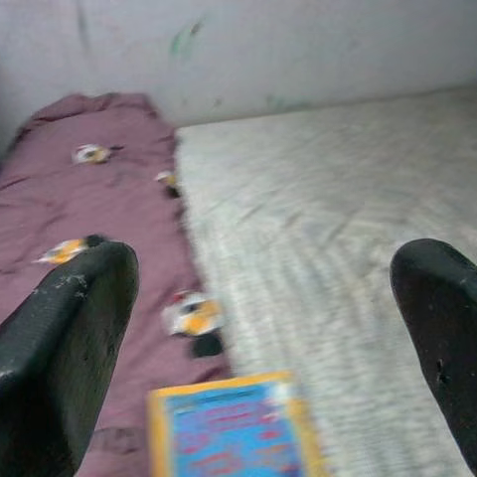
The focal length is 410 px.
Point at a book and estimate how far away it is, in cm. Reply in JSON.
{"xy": [238, 426], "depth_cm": 41.3}
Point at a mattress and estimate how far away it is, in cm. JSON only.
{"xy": [304, 201], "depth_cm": 85.3}
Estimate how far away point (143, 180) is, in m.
0.94
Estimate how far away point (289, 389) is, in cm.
45.2
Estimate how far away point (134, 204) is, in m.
0.85
